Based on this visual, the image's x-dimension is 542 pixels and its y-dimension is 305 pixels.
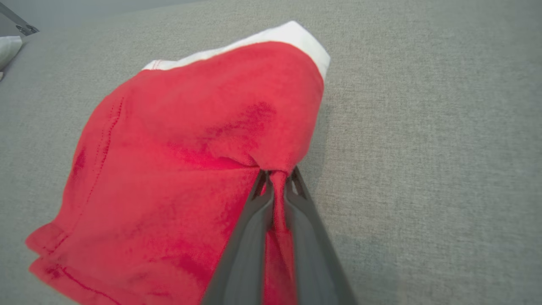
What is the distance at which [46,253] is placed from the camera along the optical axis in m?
0.151

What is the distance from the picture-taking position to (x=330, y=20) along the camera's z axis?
0.636ft

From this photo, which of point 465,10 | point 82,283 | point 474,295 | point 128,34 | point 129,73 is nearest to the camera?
point 474,295

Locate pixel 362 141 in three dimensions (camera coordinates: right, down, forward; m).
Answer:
(0.063, -0.007, 0.142)

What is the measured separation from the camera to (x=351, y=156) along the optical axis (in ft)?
0.458

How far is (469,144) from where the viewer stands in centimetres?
12.9

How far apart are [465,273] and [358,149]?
88 mm

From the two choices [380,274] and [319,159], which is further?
[319,159]

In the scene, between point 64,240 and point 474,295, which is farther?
point 64,240

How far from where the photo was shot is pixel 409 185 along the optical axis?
4.99 inches

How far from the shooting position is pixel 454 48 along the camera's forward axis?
157mm

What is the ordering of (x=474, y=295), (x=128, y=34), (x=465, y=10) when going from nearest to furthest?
(x=474, y=295) → (x=465, y=10) → (x=128, y=34)

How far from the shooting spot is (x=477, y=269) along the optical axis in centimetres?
10.6

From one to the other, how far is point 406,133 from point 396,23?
4.29 inches

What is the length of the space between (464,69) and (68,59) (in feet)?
1.407

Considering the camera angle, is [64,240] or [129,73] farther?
[129,73]

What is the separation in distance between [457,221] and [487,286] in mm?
35

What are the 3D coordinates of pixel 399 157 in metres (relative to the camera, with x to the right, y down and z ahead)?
(0.083, 0.004, 0.134)

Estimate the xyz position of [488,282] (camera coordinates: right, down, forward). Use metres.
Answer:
(0.115, 0.069, 0.103)

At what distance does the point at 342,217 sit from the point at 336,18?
0.179 meters

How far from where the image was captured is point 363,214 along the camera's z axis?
0.126 m

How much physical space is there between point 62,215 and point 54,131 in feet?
0.341

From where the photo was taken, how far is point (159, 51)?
0.738 feet
